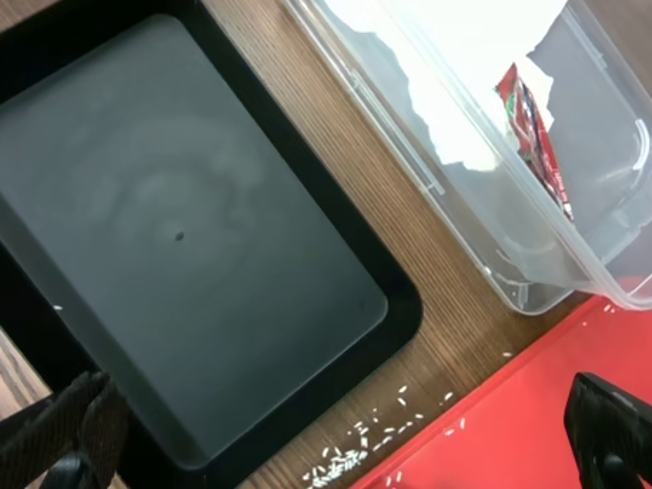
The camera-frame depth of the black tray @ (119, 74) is 291 millimetres.
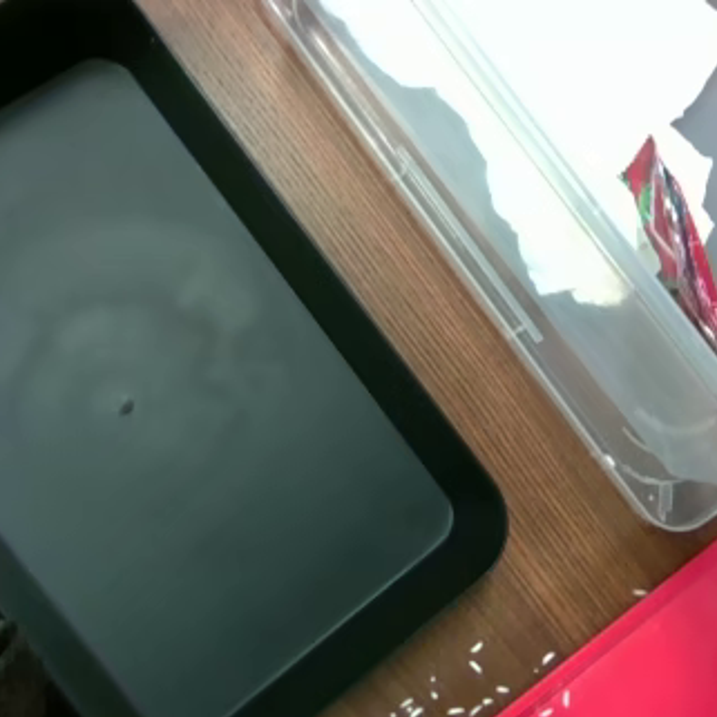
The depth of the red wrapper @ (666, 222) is 282 millimetres.
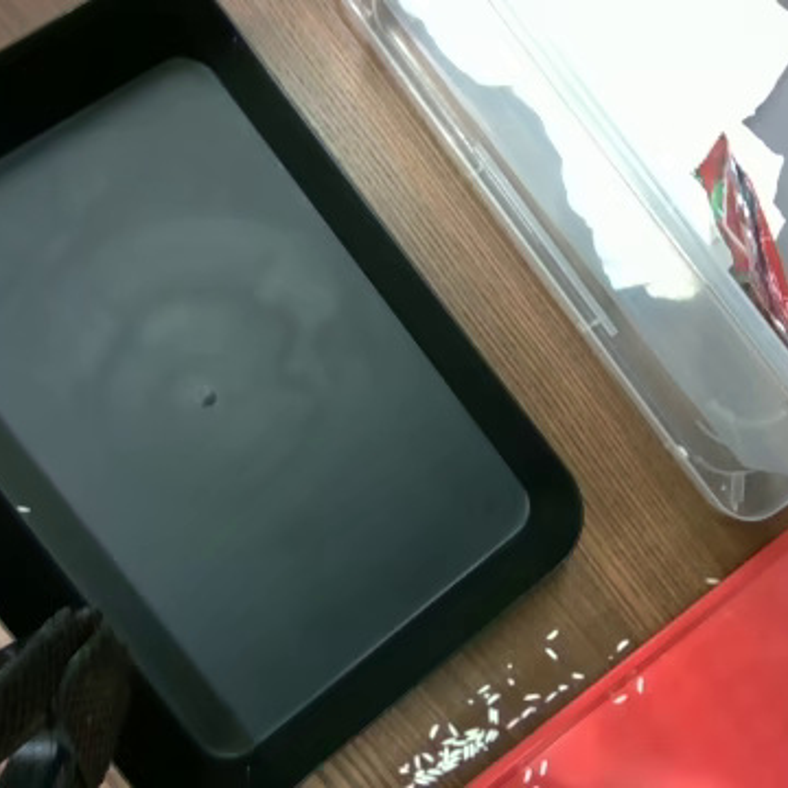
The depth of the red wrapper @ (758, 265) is 272 millimetres.
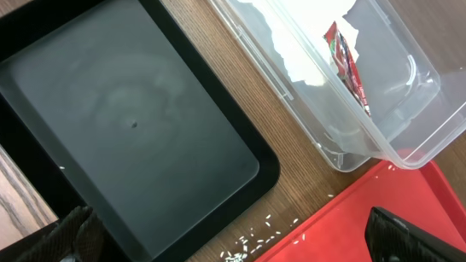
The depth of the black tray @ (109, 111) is 286 millimetres.
